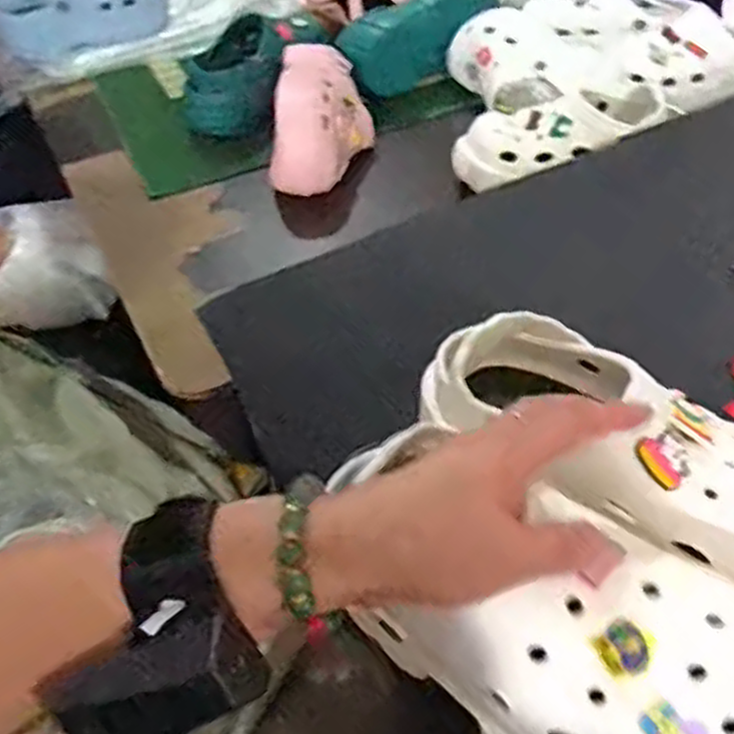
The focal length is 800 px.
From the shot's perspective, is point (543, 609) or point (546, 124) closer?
point (543, 609)

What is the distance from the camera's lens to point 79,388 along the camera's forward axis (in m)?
0.900

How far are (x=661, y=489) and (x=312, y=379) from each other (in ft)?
1.485

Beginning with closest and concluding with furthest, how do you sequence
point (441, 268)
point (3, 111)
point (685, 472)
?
point (685, 472) → point (441, 268) → point (3, 111)

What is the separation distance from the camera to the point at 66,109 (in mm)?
1101

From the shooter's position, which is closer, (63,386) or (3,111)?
(63,386)

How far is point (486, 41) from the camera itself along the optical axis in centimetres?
98.5

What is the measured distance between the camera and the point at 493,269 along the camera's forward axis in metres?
0.810

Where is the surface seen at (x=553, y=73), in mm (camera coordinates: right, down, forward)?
(226, -356, 934)

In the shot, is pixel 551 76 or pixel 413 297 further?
pixel 551 76

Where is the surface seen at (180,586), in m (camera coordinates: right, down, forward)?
(-0.069, 0.082, 0.317)

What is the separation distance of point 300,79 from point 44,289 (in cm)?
50.6

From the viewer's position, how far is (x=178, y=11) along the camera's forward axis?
3.990 feet

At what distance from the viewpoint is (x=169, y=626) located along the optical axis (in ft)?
1.016

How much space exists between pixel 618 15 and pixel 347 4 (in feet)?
1.301

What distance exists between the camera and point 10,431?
0.881m

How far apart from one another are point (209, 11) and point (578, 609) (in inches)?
45.85

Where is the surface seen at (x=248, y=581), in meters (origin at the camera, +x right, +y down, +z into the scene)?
(-0.044, 0.081, 0.319)

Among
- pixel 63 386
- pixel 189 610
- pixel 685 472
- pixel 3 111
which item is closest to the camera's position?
pixel 189 610

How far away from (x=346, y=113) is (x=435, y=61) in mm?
232

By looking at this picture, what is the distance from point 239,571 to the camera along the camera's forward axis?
1.045 ft

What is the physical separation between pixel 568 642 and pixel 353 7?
1041 millimetres

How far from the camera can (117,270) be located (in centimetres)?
119.1
